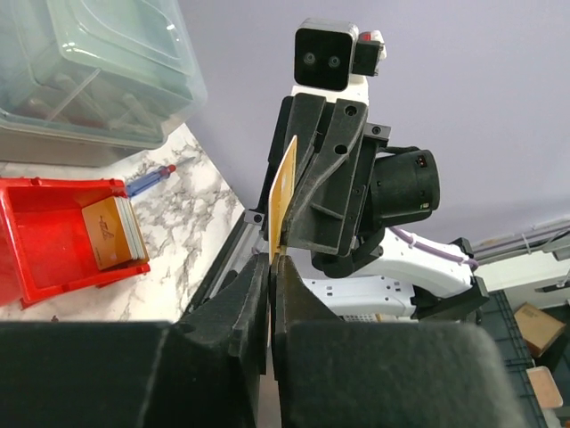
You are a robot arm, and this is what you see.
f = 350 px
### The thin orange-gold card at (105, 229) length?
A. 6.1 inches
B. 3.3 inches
B.

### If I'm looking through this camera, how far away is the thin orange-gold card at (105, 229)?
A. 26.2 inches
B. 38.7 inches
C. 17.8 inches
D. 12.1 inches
C.

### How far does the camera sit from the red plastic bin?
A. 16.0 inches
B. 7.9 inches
A.

